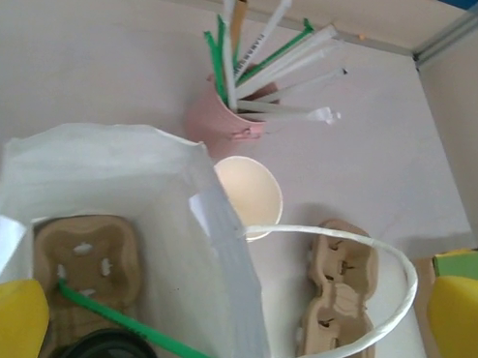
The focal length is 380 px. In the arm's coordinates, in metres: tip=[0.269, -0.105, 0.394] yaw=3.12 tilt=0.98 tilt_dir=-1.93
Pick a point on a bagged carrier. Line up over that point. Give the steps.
Bagged carrier: at (84, 259)
Where the gripper would land: (81, 330)
Error right in the picture ≈ -0.004 m
Error up in the picture ≈ 0.074 m
Picture right, in the arm's axes = (cos(yaw), sin(yaw)) = (cos(3.12), sin(3.12)) = (-1.000, 0.022)
Picture up, in the arm's axes = (-sin(yaw), cos(yaw)) = (-0.022, -1.000)
Move = error right · picture right + error up · picture up = -0.004 · (-1.000, 0.022) + 0.074 · (-0.022, -1.000) = (0.002, -0.074) m
New position = tip + move = (0.269, -0.105) + (0.002, -0.074) = (0.271, -0.179) m
Length of the move = √(0.002² + (-0.074)²) = 0.074 m
Lined up to begin with (within 0.02 m)? 0.074 ≥ 0.02, so no
